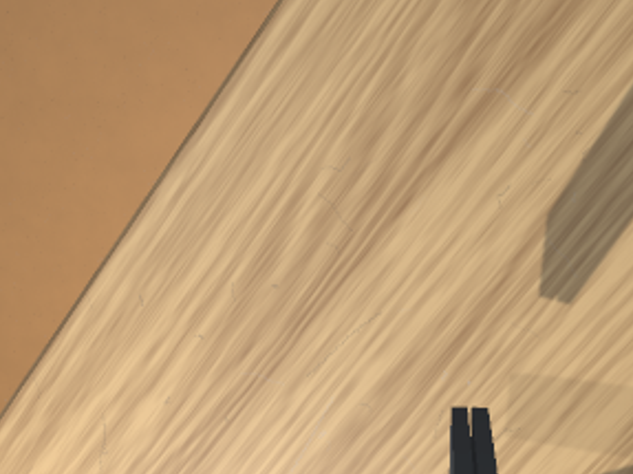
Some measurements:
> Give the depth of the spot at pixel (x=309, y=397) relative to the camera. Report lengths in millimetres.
198 mm, roughly.
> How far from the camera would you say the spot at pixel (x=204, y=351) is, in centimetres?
Maybe 20.5 cm.
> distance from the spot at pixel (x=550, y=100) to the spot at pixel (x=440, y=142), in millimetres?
The distance is about 32 mm.
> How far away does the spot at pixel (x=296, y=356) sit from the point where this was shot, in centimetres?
19.7 cm or so.
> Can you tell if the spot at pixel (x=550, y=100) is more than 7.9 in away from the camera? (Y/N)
N
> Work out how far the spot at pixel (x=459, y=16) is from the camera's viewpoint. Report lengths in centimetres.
Roughly 16.1 cm from the viewpoint.
